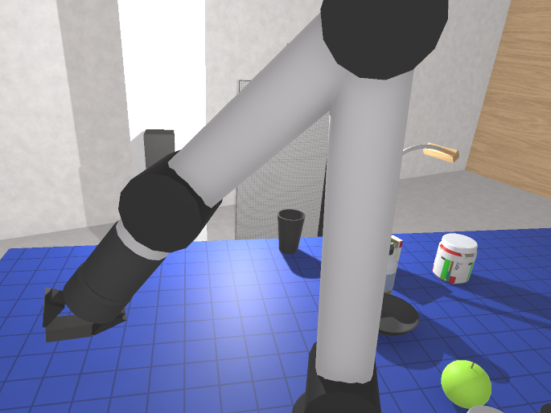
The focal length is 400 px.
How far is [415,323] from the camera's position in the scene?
0.734m

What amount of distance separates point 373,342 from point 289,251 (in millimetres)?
553

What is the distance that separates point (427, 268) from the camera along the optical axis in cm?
97.2

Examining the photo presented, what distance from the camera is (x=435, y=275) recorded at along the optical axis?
0.937 m

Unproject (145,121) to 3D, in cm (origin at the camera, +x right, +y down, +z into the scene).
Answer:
(-57.5, -37.3, 177.3)

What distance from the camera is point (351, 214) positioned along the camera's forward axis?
1.229 ft

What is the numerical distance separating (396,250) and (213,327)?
1.506 feet

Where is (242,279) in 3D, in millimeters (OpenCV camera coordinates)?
(-73, 162, 880)

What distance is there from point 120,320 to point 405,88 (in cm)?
45.6

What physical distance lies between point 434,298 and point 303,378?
0.385 metres

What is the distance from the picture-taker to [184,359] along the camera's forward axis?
652mm

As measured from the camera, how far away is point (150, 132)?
1688mm

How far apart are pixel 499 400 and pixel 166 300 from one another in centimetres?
61.0

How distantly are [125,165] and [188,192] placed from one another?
2405 millimetres

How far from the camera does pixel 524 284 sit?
93.2 cm

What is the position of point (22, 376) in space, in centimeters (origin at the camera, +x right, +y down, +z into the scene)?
(-38.6, 25.9, 60.0)

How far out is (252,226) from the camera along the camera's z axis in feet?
7.892

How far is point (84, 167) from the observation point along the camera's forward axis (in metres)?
2.507
